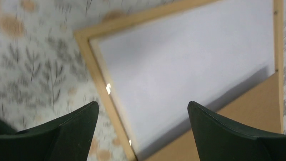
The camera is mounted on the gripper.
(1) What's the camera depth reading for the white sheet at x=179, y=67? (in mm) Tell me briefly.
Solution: Close to 299 mm.
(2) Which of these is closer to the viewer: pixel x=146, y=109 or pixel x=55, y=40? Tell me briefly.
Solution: Pixel x=55, y=40 is in front.
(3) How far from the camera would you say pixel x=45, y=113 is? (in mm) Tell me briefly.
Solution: Roughly 250 mm from the viewpoint.
